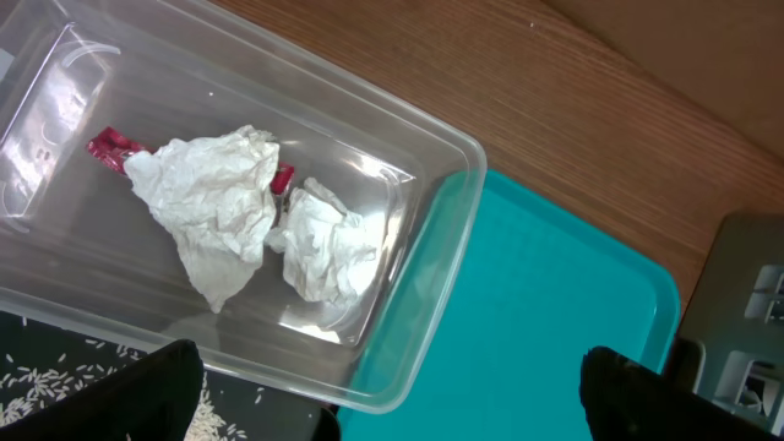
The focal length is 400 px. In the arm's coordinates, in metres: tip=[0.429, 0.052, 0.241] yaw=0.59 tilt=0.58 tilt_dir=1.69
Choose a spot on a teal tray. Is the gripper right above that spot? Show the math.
Teal tray: at (559, 293)
Where the gripper would land: (308, 280)
Offset right in the image ≈ 0.252 m
Offset up in the image ≈ -0.019 m
Image right, in the arm's axes = (cos(yaw), sin(yaw)) = (cos(0.59), sin(0.59)) = (0.831, 0.556)
Image up, in the arm's axes = (-sin(yaw), cos(yaw)) = (-0.556, 0.831)
Move = offset right · image right + offset up · image up = 0.252 · (0.831, 0.556) + (-0.019) · (-0.556, 0.831) = (0.220, 0.124) m
Goal = tip + move = (0.429, 0.052) + (0.220, 0.124) = (0.649, 0.176) m
Length of the move = √(0.220² + 0.124²) = 0.253 m
Lined up (within 0.02 m)? 0.253 ≥ 0.02, so no
